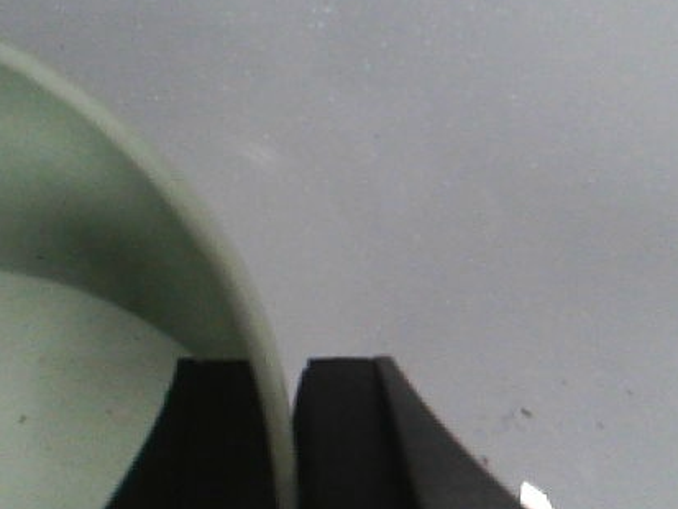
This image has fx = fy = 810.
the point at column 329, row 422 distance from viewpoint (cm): 10
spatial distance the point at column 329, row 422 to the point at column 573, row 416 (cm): 9
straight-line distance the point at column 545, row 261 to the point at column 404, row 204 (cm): 3
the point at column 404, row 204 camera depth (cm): 18
